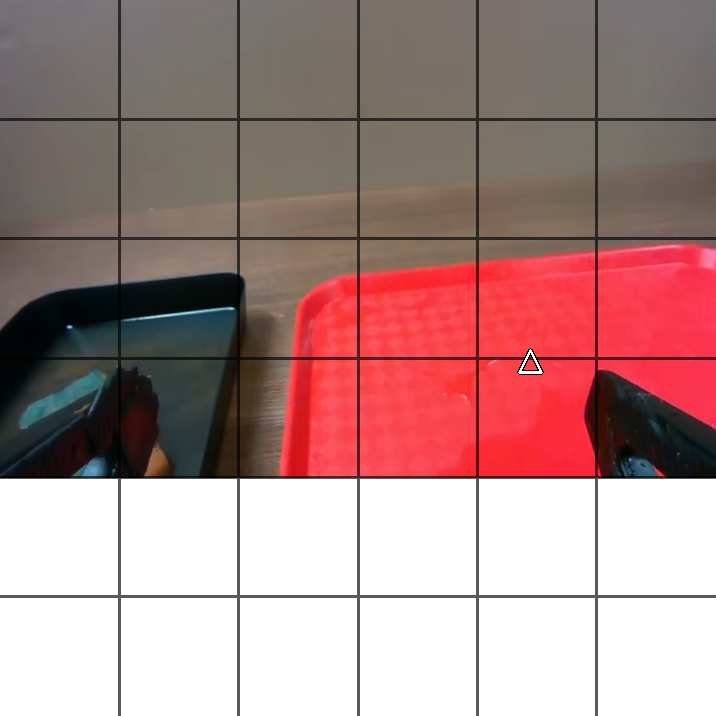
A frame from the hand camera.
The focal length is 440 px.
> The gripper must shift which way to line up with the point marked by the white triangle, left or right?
right
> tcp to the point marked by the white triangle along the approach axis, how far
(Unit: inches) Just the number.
7.0
